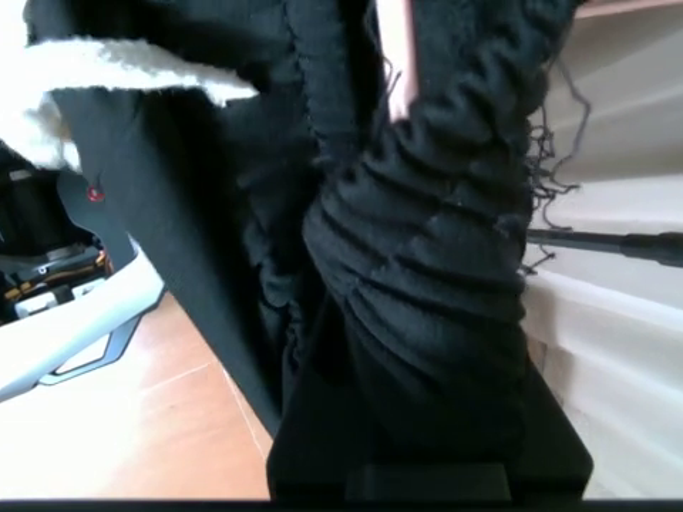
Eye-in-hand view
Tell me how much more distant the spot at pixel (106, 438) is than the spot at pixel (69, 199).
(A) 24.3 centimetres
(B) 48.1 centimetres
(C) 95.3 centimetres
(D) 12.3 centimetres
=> A
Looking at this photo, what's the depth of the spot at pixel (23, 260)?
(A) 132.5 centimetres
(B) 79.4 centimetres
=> B
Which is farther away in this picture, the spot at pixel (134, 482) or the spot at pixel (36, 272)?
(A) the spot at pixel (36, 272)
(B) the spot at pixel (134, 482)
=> B
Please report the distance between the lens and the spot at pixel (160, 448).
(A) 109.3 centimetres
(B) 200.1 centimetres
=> A
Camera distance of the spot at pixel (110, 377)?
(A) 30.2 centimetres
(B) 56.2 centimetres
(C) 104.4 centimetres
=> C
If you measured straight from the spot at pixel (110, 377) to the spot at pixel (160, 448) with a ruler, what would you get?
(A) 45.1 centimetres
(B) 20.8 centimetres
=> B
